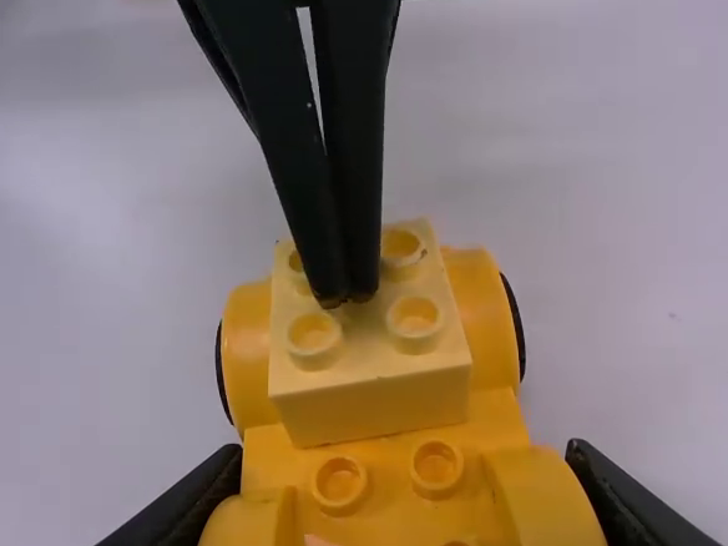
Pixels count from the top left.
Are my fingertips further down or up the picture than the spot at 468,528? up
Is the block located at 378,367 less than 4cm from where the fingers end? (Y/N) Y
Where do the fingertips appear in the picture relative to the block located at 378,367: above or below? below
